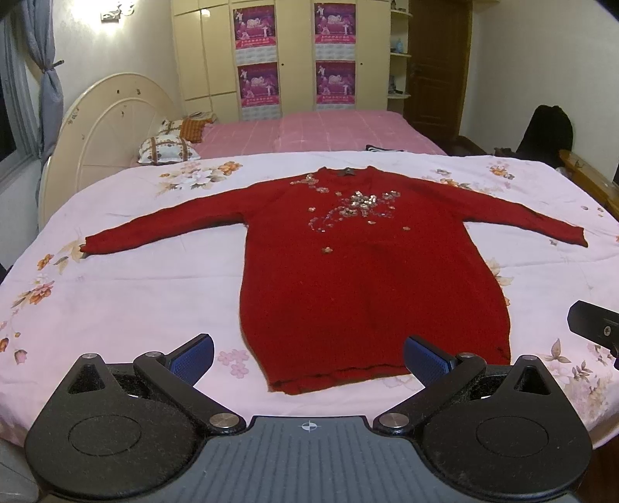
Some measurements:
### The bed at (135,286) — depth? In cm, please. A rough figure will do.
Approximately 47 cm.

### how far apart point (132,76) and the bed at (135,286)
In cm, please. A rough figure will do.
Roughly 181 cm.

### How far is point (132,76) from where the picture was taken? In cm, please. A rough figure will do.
Roughly 135 cm.

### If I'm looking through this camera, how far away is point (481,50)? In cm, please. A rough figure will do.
Maybe 218 cm.

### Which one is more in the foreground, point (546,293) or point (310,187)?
It looks like point (546,293) is nearer.

